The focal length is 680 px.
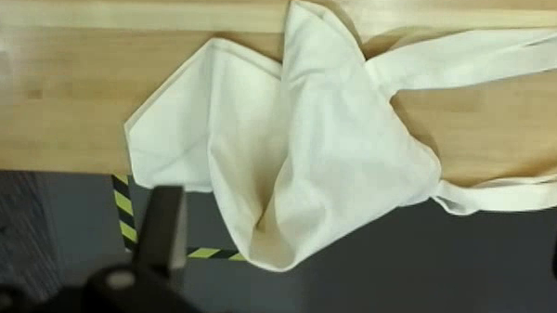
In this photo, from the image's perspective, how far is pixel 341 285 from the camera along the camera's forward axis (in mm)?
2233

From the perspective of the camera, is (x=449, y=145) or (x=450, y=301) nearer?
(x=449, y=145)

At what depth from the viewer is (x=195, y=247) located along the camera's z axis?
221.3cm

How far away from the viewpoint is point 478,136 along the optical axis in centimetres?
63.5

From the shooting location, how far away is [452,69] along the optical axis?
0.573 meters

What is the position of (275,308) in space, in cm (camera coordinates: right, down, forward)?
(-1.3, 52.2, 234.7)

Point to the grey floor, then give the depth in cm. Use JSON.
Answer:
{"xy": [445, 273], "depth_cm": 214.8}

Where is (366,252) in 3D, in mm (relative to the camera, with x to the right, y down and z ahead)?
(269, 295, 2120)

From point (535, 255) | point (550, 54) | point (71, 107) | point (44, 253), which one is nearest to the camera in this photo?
point (550, 54)

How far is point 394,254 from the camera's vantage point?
211.5 cm

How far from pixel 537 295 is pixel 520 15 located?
5.996 feet

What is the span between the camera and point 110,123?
64.6 cm

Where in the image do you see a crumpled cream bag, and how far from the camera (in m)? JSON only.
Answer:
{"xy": [339, 132], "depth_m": 0.570}

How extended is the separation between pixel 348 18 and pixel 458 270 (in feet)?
5.625

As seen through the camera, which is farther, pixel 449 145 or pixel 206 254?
pixel 206 254

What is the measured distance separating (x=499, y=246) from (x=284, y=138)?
5.219 feet

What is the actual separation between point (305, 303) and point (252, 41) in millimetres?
1830

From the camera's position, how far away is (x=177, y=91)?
2.006 feet

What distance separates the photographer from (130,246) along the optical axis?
7.791ft
